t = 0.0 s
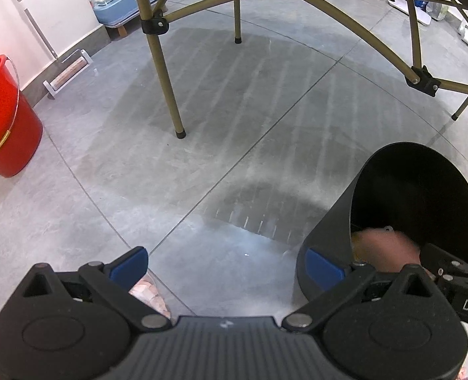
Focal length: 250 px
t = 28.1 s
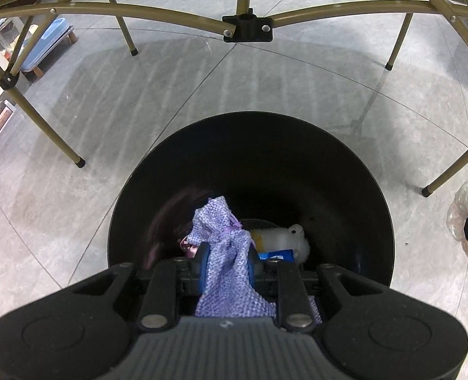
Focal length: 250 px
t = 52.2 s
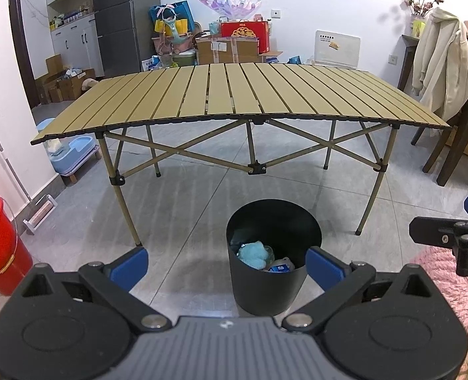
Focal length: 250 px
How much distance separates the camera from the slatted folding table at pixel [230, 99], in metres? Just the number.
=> 0.568
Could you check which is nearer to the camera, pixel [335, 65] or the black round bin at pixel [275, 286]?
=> black round bin at pixel [275, 286]
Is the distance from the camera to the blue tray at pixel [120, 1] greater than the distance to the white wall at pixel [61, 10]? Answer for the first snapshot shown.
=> yes
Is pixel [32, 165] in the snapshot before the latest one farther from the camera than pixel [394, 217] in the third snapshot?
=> no
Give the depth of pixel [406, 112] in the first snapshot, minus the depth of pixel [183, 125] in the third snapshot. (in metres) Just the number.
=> -0.999
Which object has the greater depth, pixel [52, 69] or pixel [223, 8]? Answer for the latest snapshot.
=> pixel [52, 69]
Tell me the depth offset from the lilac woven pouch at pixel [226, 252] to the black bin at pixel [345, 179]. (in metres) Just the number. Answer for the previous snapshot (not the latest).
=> 0.075
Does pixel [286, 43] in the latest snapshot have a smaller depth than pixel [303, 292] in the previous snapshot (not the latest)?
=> no
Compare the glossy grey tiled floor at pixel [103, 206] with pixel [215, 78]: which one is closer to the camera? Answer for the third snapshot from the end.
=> glossy grey tiled floor at pixel [103, 206]
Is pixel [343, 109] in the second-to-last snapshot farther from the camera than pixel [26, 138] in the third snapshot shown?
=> no
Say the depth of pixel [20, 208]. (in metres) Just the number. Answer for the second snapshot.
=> 0.503
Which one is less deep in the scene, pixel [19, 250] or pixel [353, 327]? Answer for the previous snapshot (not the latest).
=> pixel [353, 327]
